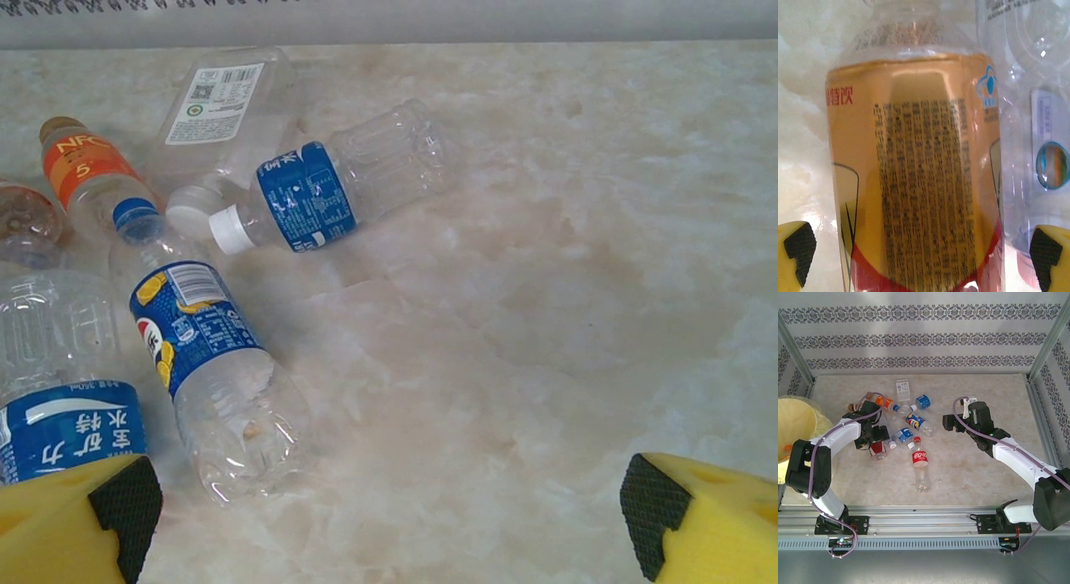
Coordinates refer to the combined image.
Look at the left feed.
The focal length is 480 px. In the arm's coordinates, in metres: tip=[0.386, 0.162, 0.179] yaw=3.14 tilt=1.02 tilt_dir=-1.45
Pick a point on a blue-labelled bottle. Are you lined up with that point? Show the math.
Blue-labelled bottle: at (201, 353)
Where the gripper would land if it went straight down: (460, 548)
Gap right in the image ~ -0.119 m
Gap up in the image ~ 0.086 m
Image right, in the arm's axes = (cos(yaw), sin(yaw)) = (cos(3.14), sin(3.14)) = (-1.000, 0.002)
Image up, in the arm's axes = (-sin(yaw), cos(yaw)) = (-0.002, -1.000)
Move = gap right * image right + gap up * image up = -0.119 * (-1.000, 0.002) + 0.086 * (-0.002, -1.000) = (0.119, -0.086) m
Goal = tip + move = (0.386, 0.162) + (0.119, -0.086) = (0.505, 0.076) m
Distance to move = sqrt(0.119**2 + (-0.086)**2) = 0.147 m
Lined up (within 0.02 m)? 0.147 >= 0.02, so no
